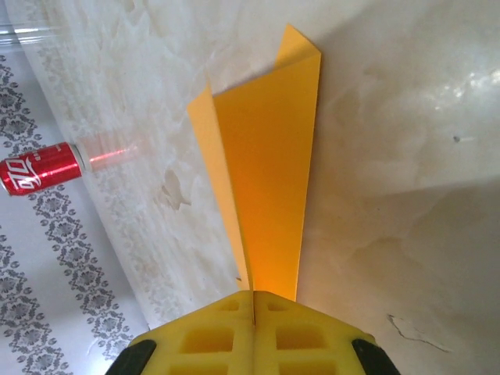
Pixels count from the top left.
How much should the end effector move right or left, up or down, and forward or back to get to the paper plane located at <269, 156> in inches? Answer in a sentence.
=> Getting the fingertips onto the paper plane located at <269, 156> requires moving 0.2 inches to the right, 1.5 inches up and 1.2 inches forward.
